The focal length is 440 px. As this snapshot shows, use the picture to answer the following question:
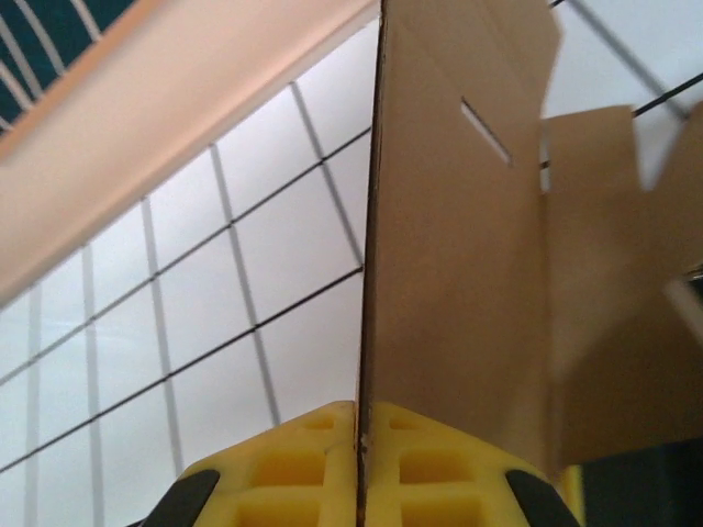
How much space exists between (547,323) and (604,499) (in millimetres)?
83

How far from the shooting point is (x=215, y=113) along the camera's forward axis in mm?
430

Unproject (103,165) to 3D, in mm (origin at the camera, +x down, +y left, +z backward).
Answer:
(-106, 258, -453)

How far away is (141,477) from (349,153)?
31.0 cm

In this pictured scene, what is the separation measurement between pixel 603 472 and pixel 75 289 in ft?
1.663

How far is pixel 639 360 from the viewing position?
202 millimetres

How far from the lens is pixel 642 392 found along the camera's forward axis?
19.8cm

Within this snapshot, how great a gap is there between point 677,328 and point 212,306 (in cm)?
31.1

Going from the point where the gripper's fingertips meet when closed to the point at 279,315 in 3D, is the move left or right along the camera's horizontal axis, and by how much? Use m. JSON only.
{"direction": "left", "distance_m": 0.054}

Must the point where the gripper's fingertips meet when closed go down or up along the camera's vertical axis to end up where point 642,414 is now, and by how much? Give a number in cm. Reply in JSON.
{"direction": "down", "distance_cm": 3.3}

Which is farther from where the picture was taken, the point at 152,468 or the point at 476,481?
the point at 152,468

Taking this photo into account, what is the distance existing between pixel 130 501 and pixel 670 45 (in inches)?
19.23

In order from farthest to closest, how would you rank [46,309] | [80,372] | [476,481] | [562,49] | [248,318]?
1. [46,309]
2. [80,372]
3. [248,318]
4. [562,49]
5. [476,481]

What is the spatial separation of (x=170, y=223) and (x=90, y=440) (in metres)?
0.213

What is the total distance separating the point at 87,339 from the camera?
43.7cm

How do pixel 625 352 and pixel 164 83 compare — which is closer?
pixel 625 352

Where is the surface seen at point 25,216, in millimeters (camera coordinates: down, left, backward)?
(-55, 363, -482)

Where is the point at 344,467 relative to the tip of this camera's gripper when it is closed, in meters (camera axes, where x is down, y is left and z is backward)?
(-0.004, 0.002, 0.028)

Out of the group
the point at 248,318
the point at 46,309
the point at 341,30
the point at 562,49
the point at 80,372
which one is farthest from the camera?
the point at 46,309

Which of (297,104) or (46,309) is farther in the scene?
(46,309)

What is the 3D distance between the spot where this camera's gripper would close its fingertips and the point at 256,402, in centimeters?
24.0

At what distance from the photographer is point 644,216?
0.219m

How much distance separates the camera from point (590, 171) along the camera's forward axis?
9.45 inches

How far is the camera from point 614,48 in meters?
0.256

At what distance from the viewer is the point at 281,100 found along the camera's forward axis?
0.389 metres

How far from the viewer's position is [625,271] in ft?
0.707

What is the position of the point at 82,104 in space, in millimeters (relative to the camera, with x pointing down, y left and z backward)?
(-147, 243, -392)
